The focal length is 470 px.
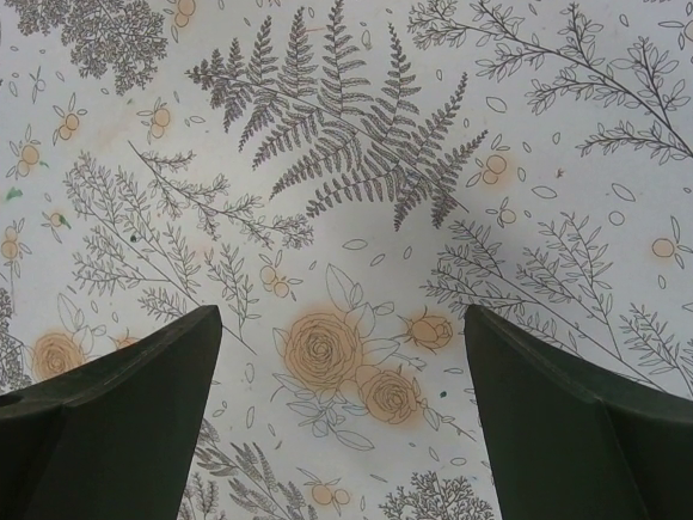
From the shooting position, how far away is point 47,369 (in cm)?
29.0

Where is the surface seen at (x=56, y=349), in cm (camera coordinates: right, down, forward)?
(-17.8, 5.5, 28.6)

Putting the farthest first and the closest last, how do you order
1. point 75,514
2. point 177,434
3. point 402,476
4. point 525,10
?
point 402,476 > point 525,10 > point 177,434 > point 75,514

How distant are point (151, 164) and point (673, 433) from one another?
0.263m

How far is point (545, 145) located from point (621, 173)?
0.034m

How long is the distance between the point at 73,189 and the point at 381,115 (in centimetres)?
18.7

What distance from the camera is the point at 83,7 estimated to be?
0.263 m

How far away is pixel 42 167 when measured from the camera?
0.279m

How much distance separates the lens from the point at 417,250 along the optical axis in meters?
0.226

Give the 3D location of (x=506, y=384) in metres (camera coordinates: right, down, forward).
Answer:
(0.038, 0.029, 0.110)

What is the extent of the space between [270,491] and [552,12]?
0.901ft

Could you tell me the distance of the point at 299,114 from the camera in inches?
9.27

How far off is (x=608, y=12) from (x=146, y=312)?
0.895ft

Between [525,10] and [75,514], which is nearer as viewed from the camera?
[75,514]

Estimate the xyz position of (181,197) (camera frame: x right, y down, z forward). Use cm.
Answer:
(-9.1, -3.4, 25.6)

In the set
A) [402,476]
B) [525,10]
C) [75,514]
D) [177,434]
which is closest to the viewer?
[75,514]

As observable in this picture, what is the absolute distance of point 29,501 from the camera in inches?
2.46

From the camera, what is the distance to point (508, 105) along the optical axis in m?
0.210

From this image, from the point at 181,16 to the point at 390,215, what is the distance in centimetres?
15.6

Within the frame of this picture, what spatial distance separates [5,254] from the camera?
291mm

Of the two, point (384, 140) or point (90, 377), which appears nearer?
point (90, 377)

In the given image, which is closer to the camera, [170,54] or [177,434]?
[177,434]

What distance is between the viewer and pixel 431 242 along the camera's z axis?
224 millimetres
